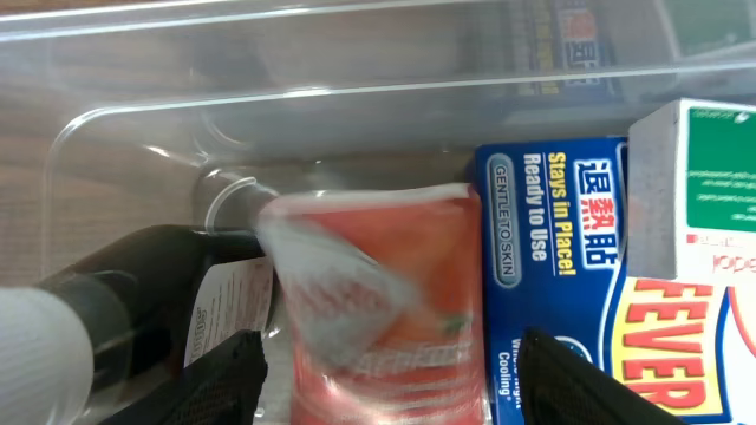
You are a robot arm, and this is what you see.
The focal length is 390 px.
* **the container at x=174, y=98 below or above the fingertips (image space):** Above.
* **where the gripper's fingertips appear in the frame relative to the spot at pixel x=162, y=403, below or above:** Above.
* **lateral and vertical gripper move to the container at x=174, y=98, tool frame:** Left by 5.1 cm, then up by 5.6 cm.
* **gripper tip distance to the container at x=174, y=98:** 8.1 cm.
